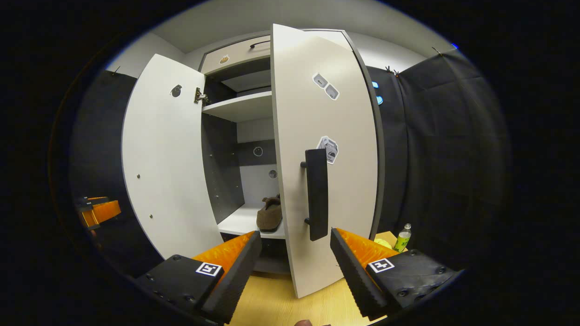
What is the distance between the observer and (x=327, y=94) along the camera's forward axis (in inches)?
10.34

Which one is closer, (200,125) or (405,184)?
(200,125)

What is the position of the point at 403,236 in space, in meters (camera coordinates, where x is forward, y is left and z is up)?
(0.460, -0.535, -0.390)

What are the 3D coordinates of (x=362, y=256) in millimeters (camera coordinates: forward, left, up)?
(76, -51, -75)

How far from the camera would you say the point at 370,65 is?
2.865 ft

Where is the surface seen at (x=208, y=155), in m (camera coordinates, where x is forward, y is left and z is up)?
(0.438, 0.268, 0.031)

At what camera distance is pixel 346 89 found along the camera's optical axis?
11.02 inches

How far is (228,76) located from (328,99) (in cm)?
40.0

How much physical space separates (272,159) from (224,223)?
37.8cm

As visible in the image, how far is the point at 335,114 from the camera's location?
271 millimetres

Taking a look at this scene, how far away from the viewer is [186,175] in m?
0.319

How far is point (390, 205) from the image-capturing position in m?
0.945

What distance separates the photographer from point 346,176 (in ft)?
0.935

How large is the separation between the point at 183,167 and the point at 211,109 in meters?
0.225

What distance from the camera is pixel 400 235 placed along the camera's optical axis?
479mm

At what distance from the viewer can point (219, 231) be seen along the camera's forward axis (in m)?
0.412

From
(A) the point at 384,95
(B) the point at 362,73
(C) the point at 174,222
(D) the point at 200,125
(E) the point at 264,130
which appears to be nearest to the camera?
(C) the point at 174,222

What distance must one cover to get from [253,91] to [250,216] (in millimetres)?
622

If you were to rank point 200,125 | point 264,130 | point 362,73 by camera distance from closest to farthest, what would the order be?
1. point 362,73
2. point 200,125
3. point 264,130

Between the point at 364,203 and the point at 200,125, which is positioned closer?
the point at 364,203

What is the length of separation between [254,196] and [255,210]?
0.369ft

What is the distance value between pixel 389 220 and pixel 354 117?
1162mm

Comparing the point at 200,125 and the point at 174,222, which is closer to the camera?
the point at 174,222
